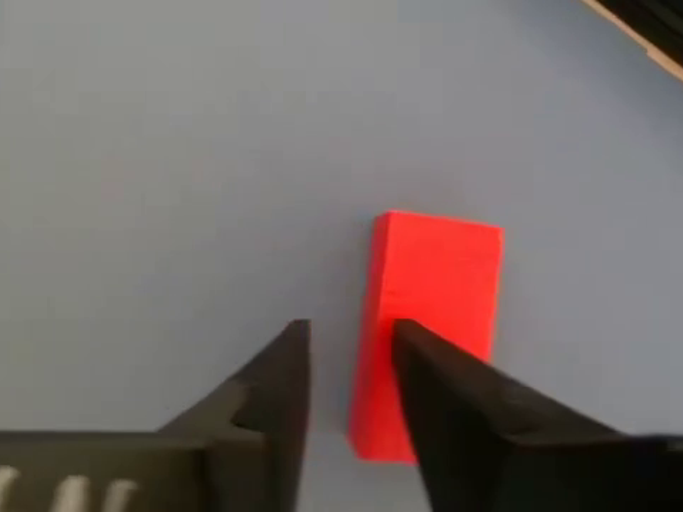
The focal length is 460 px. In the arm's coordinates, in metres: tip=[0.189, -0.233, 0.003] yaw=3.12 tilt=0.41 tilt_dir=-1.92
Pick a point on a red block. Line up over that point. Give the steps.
Red block: pixel (437, 255)
Where the gripper would land: (351, 335)
Offset right in the image ≈ 0.017 m
Offset up in the image ≈ 0.018 m
Image right, in the arm's axes = (cos(yaw), sin(yaw)) = (cos(3.12), sin(3.12)) = (-1.000, 0.022)
Image up, in the arm's axes = (-sin(yaw), cos(yaw)) = (-0.022, -1.000)
Move = offset right · image right + offset up · image up = 0.017 · (-1.000, 0.022) + 0.018 · (-0.022, -1.000) = (-0.017, -0.018) m
New position = tip + move = (0.189, -0.233) + (-0.017, -0.018) = (0.172, -0.251) m
Distance to move = √((-0.017)² + (-0.018)²) = 0.025 m
Lined up before moving (within 0.02 m)? 0.025 ≥ 0.02, so no
